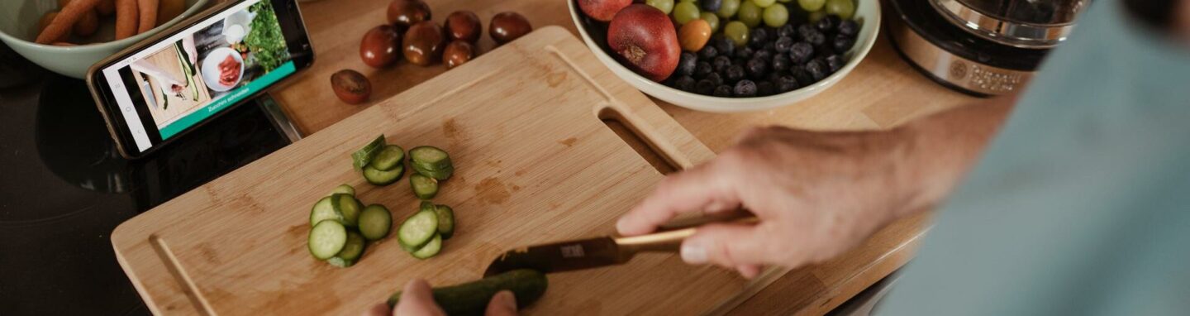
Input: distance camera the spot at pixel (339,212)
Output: approx. 0.847 m
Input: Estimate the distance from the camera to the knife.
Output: approx. 0.795 m
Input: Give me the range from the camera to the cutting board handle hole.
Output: approx. 0.969 m
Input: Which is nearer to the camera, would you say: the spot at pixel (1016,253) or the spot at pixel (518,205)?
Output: the spot at pixel (1016,253)
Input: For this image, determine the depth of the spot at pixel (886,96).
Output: approx. 1.015 m
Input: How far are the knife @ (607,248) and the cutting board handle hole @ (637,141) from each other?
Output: approx. 0.190 m
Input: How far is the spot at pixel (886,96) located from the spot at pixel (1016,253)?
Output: approx. 0.498 m
